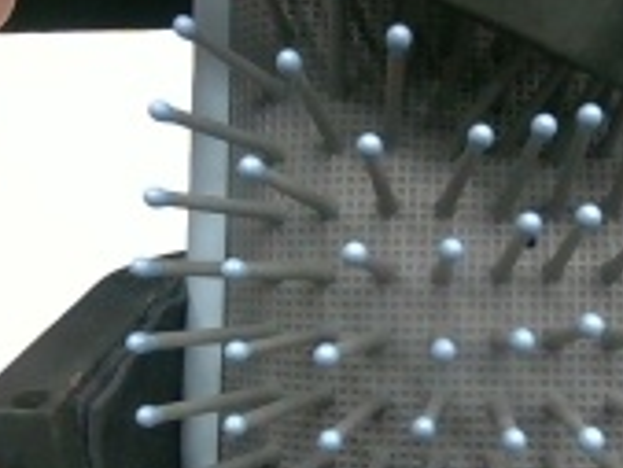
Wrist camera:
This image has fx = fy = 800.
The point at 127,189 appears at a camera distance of 0.34 m.
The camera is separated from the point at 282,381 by 0.09 m.
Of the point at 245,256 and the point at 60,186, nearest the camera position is the point at 245,256.
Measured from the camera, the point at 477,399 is 0.08 m away.
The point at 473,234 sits 0.08 m from the camera.
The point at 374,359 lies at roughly 0.09 m from the camera.
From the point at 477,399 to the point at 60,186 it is 0.28 m.
